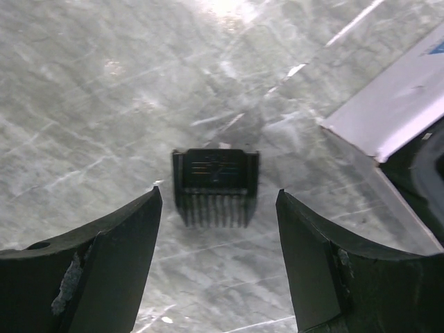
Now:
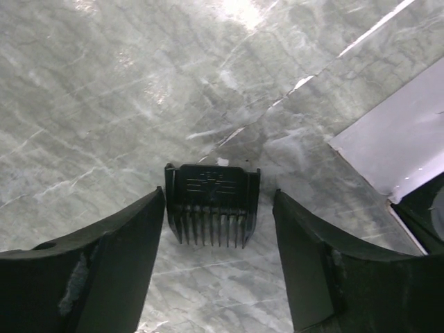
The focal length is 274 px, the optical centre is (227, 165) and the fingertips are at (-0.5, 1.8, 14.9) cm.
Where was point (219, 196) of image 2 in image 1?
[223, 177]
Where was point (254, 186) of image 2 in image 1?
[254, 167]
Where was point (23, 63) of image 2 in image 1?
[35, 59]
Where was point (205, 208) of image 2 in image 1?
[210, 190]
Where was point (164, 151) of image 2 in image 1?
[169, 138]
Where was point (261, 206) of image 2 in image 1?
[261, 186]
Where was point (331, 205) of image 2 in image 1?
[324, 183]
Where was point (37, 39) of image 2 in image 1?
[49, 36]
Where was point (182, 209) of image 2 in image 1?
[189, 191]
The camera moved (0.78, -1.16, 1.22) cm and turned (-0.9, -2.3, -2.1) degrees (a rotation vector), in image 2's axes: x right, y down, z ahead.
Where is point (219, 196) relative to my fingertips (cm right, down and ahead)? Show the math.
Match in image 1: (223, 177)
Lens distortion: small
Corrected for the turn = (223, 177) rotated by (0.9, 2.3, 2.1) degrees = (234, 173)
Parallax in y = 173 - 196 = -23 px
Pixels from centre = 173 - 165 = 8 px
Depth = (focal length × move down - pixels from centre × move ahead) / parallax = (274 × (-1.16) - 8 × 1.22) / (-23) = (-317.84 - 9.76) / (-23) = -327.6 / (-23) = 14.2 cm
Right of the camera = (x - centre x) × depth / focal length = (219 - 227) × 14.2 / 274 = -0.4 cm
Down from the camera = (y - centre y) × depth / focal length = (196 - 165) × 14.2 / 274 = 1.6 cm
From the fingertips = (right, down, depth) - fingertips = (-0.4, 1.6, 14.2) - (-0.5, 1.8, 14.9) = (0.1, -0.2, -0.7) cm
Between the fingers? yes
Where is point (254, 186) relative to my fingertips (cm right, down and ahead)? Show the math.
Match in image 1: (254, 167)
Lens distortion: small
Corrected for the turn = (254, 167) rotated by (0.9, 2.3, 2.1) degrees = (265, 164)
Parallax in y = 164 - 186 = -22 px
Pixels from centre = 164 - 165 = -1 px
Depth = (focal length × move down - pixels from centre × move ahead) / parallax = (274 × (-1.16) - (-1) × 1.22) / (-22) = (-317.84 - (-1.22)) / (-22) = -316.62 / (-22) = 14.4 cm
Right of the camera = (x - centre x) × depth / focal length = (254 - 227) × 14.4 / 274 = 1.4 cm
Down from the camera = (y - centre y) × depth / focal length = (186 - 165) × 14.4 / 274 = 1.1 cm
From the fingertips = (right, down, depth) - fingertips = (1.4, 1.1, 14.4) - (-0.5, 1.8, 14.9) = (1.9, -0.7, -0.5) cm
Between the fingers? yes
